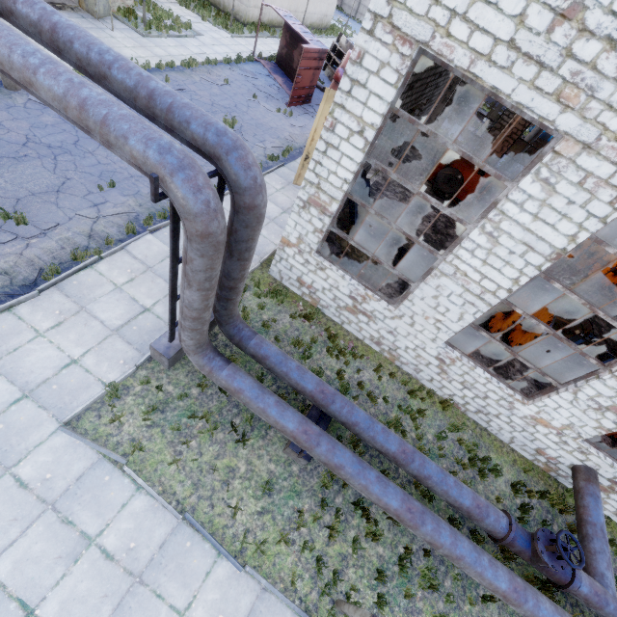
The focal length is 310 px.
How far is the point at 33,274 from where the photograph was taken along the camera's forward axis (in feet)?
25.1

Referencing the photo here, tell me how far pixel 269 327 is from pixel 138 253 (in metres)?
4.44

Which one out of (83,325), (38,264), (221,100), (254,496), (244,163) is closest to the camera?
(244,163)

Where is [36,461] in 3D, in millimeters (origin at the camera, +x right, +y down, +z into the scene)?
(-5062, 2840, 5734)

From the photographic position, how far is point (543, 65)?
187 inches

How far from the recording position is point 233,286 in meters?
6.25

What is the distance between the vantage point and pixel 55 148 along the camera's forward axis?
10422mm

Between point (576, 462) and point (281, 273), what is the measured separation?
10445mm

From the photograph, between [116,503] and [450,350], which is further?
[450,350]

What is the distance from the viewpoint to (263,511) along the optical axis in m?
6.53

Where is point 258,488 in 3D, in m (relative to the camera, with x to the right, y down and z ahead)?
(-1.09, 3.93, 6.74)

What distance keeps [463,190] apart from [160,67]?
59.6 ft

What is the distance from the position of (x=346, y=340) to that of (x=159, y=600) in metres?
7.23

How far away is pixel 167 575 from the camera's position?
18.0ft

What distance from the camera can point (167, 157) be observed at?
3.71m

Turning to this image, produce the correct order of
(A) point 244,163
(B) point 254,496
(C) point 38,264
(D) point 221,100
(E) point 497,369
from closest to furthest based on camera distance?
(A) point 244,163 < (B) point 254,496 < (C) point 38,264 < (E) point 497,369 < (D) point 221,100

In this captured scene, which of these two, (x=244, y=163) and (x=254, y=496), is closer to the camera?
(x=244, y=163)

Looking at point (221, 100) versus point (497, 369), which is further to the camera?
point (221, 100)

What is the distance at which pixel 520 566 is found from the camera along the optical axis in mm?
7750

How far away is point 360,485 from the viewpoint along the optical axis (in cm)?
638

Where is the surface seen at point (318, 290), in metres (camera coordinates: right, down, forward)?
(0.32, -0.57, 9.88)

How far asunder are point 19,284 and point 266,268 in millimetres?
6430

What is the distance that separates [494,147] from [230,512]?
935 inches
